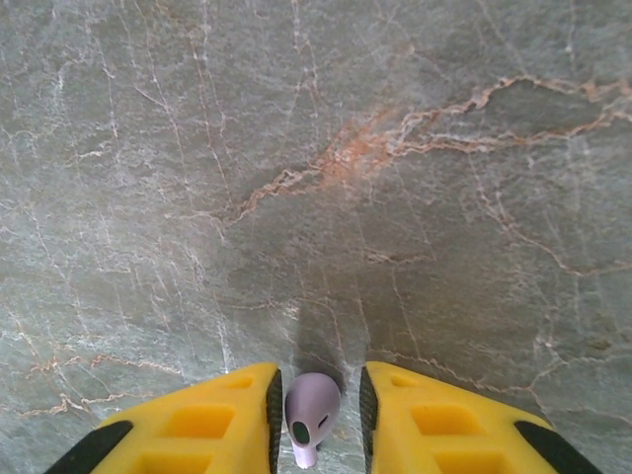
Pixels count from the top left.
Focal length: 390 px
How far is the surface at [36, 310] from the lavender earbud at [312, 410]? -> The Euclidean distance from the surface at [36, 310] to the lavender earbud at [312, 410] measures 4.5 in.
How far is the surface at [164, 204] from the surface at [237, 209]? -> The Euclidean distance from the surface at [164, 204] to the surface at [237, 209] measures 0.9 in.
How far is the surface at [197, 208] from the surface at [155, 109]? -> The Euclidean distance from the surface at [197, 208] to the surface at [155, 109] measures 1.0 in.
